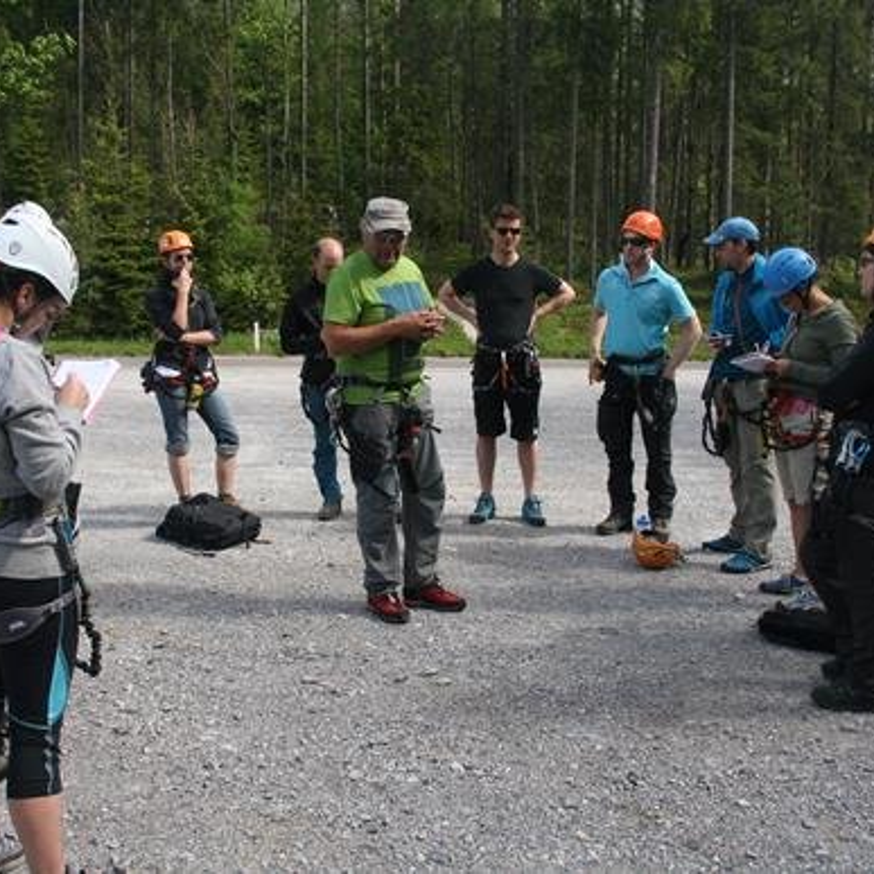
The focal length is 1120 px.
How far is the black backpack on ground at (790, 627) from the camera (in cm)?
520.3
